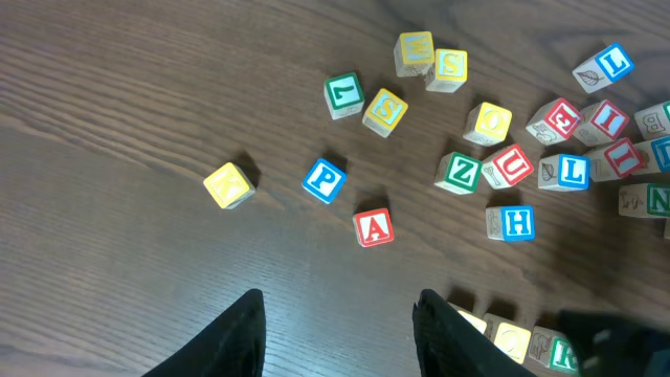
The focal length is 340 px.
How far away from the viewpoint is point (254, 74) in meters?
0.338

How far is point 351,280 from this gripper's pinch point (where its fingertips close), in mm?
236

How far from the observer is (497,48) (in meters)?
0.351

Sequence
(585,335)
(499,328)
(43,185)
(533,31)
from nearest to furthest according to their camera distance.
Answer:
(585,335) → (499,328) → (43,185) → (533,31)

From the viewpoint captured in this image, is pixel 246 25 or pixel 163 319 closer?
pixel 163 319

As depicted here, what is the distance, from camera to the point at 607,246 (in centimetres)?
33.9

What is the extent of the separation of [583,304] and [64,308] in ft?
1.630

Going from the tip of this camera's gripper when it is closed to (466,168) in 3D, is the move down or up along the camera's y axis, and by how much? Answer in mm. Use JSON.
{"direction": "up", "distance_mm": 52}

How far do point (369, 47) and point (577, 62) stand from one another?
0.724ft

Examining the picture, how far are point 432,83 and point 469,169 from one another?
0.293 feet

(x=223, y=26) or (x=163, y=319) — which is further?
(x=223, y=26)

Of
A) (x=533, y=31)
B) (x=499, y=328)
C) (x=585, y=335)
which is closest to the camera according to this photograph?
(x=585, y=335)

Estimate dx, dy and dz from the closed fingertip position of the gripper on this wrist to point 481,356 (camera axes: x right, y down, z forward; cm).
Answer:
(2.7, -0.3, -3.4)

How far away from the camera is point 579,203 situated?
341mm

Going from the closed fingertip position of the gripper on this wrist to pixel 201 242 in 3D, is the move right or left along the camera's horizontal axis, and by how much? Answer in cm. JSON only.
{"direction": "left", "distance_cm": 12.8}

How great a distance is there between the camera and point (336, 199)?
33.1 centimetres

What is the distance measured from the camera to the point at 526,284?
1.089 ft

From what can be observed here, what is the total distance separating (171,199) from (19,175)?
5.71 inches

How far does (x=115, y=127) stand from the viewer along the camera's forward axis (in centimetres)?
32.8

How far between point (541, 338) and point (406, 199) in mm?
186

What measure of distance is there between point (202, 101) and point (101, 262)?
18.0 cm

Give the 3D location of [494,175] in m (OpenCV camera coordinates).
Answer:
(0.148, -0.013, 0.320)

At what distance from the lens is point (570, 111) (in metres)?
0.317

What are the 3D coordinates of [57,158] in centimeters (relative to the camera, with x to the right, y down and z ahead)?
(-26.9, -2.9, 32.3)

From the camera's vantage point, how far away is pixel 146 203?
0.323 meters

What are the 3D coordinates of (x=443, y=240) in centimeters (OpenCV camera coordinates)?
(10.3, 5.0, 33.2)
